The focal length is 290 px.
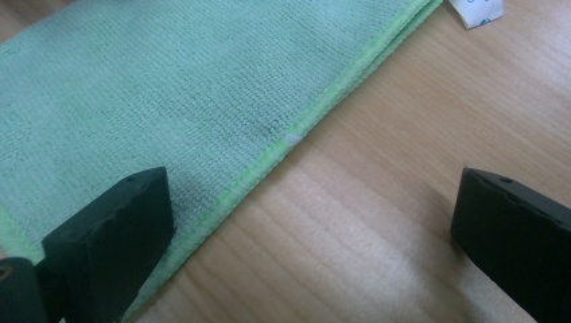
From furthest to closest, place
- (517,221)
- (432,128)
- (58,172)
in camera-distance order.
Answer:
(432,128), (58,172), (517,221)

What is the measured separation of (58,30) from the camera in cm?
12.4

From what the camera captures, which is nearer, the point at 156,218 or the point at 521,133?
the point at 156,218

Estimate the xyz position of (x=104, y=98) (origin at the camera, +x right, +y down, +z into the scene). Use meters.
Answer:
(-0.062, -0.021, 0.099)

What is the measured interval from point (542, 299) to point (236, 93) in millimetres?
102

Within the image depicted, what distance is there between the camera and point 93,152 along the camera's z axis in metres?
0.093

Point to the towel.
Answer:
(167, 101)

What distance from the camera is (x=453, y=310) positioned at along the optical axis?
8.7cm

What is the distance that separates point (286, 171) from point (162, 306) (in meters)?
0.058

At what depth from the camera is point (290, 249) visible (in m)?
0.095

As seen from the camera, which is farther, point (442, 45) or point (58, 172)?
point (442, 45)

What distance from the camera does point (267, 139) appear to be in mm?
103

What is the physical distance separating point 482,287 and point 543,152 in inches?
2.22

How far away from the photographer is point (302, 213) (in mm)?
99

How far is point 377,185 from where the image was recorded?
0.336 ft

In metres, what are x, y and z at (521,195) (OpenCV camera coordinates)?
(0.053, 0.008, 0.065)

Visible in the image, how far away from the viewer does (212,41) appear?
117 mm

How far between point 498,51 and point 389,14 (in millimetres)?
52
